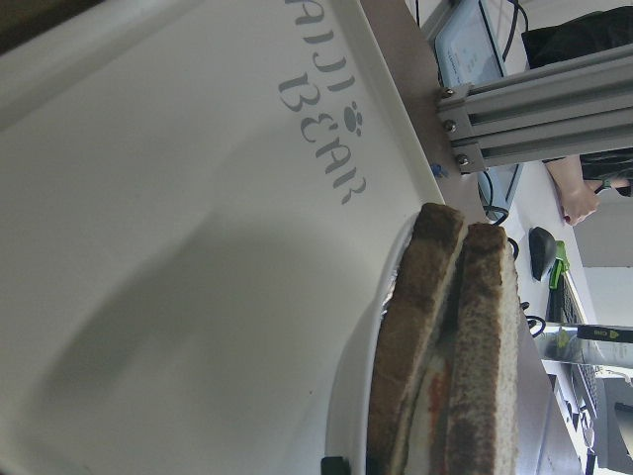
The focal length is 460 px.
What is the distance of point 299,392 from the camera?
0.745 ft

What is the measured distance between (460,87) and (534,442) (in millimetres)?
414

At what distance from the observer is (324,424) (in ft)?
0.788

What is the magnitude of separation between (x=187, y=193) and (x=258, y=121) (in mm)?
55

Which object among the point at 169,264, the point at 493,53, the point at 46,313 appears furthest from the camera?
the point at 493,53

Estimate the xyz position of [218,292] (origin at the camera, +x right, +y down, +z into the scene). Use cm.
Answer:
(-4.1, 2.2, 19.2)

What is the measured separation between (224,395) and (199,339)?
0.027m

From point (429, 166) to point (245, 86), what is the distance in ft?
0.599

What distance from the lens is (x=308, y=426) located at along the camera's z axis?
0.758 feet

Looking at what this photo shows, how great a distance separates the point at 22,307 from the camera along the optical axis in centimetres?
13.6

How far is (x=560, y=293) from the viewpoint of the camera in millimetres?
1049

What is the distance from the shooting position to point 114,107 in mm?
162

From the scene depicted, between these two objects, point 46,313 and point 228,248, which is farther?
point 228,248

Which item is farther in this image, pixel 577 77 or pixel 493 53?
pixel 493 53

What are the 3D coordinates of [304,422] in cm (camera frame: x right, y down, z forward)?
(-0.6, 9.0, 22.8)

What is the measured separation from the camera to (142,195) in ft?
0.552

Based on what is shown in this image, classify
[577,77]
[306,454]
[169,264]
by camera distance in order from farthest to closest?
[577,77] > [306,454] > [169,264]

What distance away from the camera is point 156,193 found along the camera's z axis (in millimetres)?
173

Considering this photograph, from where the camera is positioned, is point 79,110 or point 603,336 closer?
point 79,110

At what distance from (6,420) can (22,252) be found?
48 millimetres

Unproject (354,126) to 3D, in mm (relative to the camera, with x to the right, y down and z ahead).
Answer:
(23, -69, 277)

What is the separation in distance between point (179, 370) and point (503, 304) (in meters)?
0.120

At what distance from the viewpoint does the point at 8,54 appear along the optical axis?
0.130 meters
